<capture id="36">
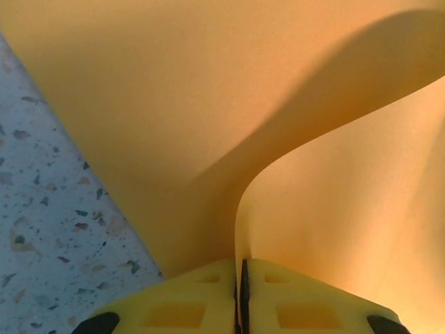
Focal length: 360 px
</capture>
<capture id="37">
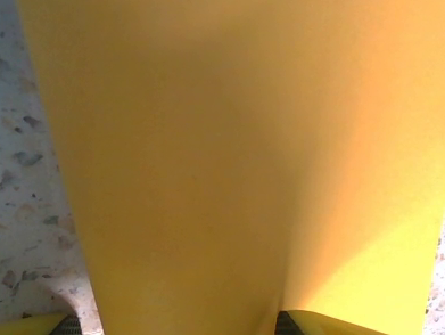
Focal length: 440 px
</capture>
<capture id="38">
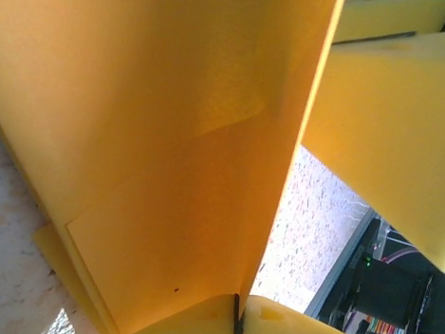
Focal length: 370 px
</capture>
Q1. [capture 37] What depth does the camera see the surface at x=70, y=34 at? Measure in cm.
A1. 6.4 centimeters

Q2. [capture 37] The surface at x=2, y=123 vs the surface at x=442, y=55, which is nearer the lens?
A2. The surface at x=2, y=123

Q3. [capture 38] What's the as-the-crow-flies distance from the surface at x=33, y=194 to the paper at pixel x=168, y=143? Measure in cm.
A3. 2.7 centimeters

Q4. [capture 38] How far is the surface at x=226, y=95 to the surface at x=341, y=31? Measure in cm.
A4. 4.2 centimeters

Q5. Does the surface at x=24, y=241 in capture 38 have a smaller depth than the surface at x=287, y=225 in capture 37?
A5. Yes

